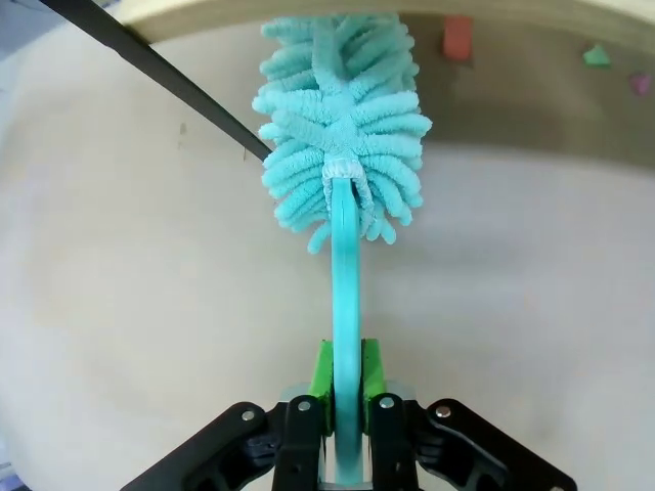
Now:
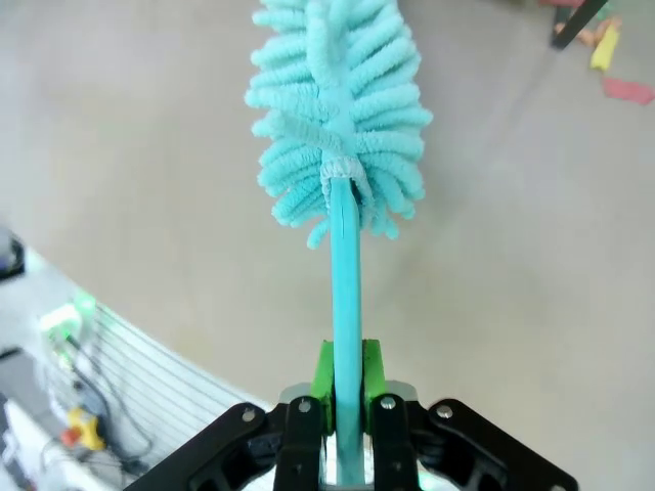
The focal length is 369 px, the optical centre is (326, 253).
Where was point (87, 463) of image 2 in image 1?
out of view
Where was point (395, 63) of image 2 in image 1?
moved
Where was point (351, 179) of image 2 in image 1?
moved
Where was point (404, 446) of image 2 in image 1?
on the gripper
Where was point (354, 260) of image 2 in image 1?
moved
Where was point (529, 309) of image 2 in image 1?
out of view
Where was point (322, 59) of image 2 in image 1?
moved
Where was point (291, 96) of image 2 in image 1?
moved
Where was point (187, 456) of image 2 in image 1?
on the gripper
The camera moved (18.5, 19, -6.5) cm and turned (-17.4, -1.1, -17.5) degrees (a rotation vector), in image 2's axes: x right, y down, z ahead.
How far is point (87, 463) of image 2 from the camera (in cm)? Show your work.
In image 1: out of view, so can't triangulate
Estimated depth ~ 60.4 cm
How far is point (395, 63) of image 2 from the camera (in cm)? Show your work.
In image 1: it moved, so can't triangulate
Estimated depth ~ 11.7 cm
